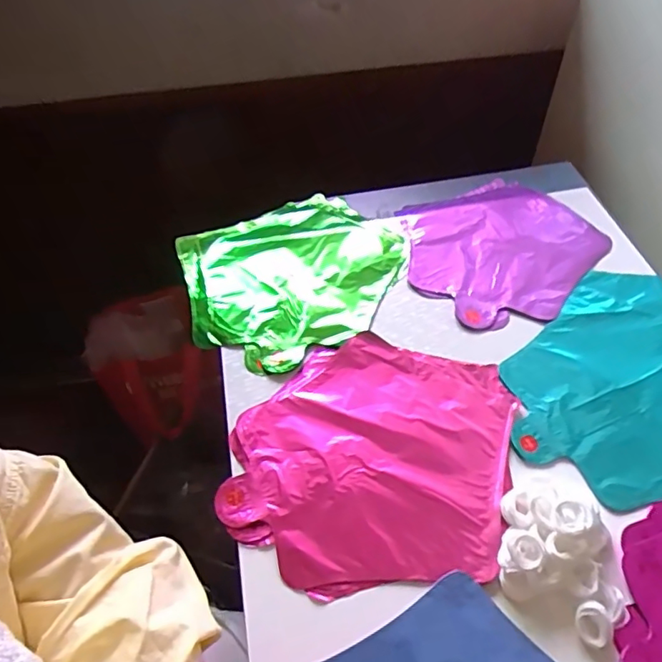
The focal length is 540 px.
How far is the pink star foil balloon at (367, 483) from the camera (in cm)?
47.3
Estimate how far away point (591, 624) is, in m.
0.372
